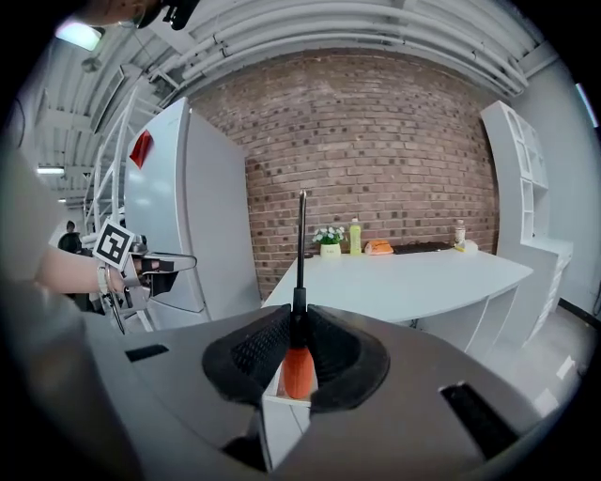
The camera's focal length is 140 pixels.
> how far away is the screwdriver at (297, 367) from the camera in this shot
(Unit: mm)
It's about 99 millimeters away.
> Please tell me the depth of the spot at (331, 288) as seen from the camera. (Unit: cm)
Somewhere near 47.6 centimeters.
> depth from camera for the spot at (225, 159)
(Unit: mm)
Depth: 652 millimeters.
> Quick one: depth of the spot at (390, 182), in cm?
About 78.9 centimeters.
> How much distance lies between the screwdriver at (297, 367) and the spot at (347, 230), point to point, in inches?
It comes to 33.8 inches.
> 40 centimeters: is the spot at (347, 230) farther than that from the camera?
yes
